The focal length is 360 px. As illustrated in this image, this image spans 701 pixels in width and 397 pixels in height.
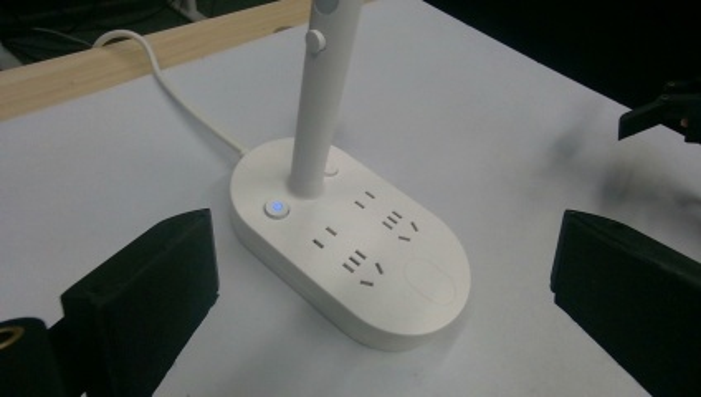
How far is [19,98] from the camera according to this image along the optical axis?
0.308 meters

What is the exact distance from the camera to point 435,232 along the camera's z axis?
249 mm

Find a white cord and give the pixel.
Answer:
[172, 91]

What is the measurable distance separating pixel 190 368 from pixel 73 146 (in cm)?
19.3

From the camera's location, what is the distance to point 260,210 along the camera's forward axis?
0.754 feet

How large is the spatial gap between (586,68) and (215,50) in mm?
593

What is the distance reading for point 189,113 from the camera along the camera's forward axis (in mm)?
312

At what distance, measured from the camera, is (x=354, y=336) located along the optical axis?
215 millimetres

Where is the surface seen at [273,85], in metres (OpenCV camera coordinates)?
(-0.078, -0.115, 0.364)

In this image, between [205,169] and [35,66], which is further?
[35,66]

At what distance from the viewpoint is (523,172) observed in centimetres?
36.2

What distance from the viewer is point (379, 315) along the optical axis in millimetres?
202

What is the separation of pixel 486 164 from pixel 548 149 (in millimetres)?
94

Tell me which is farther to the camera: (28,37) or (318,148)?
(28,37)

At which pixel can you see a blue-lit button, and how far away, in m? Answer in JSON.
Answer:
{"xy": [275, 205], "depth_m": 0.231}

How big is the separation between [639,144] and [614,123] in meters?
0.041

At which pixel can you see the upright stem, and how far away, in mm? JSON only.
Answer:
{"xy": [319, 108], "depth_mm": 187}

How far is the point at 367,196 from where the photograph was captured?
0.843 ft

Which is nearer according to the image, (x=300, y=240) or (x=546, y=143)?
(x=300, y=240)

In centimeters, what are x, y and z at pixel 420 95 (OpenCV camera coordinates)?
(8.0, -11.9, 41.1)
